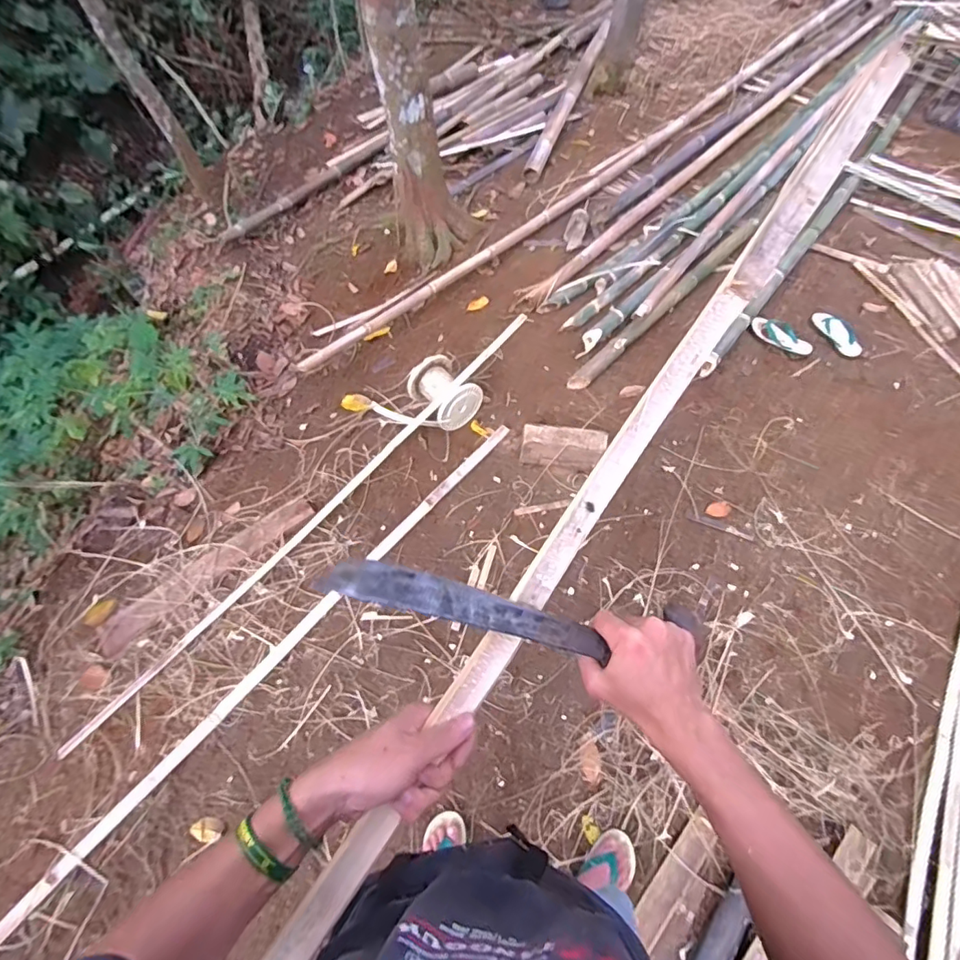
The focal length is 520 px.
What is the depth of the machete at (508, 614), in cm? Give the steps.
Opposite edges: (320, 582), (698, 637)
Actual size: about 33.9 cm
Size in pixels = sqrt((698 - 320)^2 + (637 - 582)^2) = 382 px
Distance from the camera = focal length * actual size / size in pixels = 520 * 33.9 / 382 = 46.1 cm
